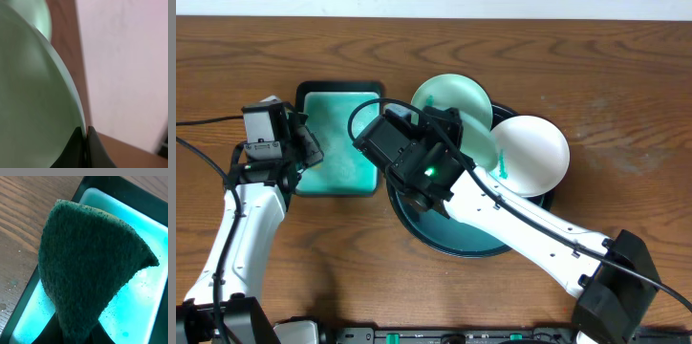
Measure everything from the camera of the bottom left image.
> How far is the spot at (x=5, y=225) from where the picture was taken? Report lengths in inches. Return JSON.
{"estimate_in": 8.0}
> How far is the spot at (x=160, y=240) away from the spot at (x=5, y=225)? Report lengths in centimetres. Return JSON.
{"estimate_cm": 23.6}
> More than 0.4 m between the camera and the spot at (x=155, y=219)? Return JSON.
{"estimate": false}
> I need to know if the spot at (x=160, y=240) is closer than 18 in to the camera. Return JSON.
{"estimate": true}
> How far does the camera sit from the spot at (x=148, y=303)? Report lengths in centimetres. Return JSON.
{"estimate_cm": 22.9}
